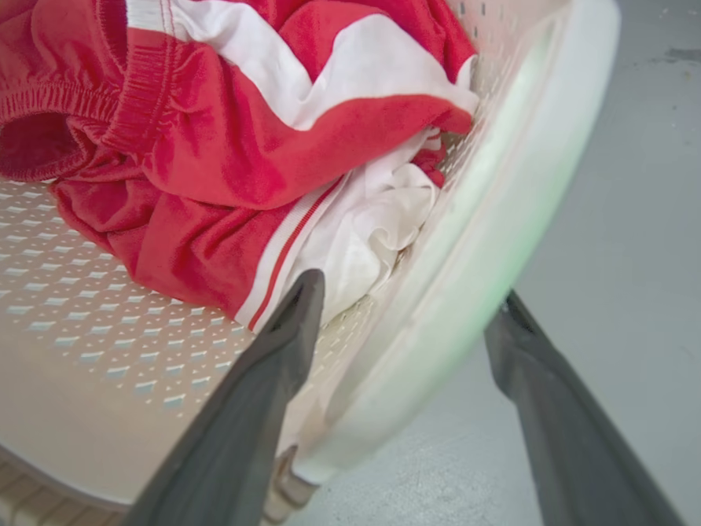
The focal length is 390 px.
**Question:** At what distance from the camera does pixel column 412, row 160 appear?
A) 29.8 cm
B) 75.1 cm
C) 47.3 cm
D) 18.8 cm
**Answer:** D

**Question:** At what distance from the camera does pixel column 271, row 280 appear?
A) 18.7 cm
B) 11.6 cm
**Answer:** A

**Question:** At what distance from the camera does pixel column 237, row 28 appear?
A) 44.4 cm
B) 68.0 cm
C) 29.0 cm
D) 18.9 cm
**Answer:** D

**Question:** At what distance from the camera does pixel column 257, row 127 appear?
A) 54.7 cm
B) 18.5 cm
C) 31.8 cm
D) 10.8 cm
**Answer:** B

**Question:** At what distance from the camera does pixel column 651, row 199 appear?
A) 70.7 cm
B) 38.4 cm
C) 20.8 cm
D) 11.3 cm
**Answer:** C

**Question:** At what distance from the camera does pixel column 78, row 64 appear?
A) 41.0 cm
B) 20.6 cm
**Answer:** B

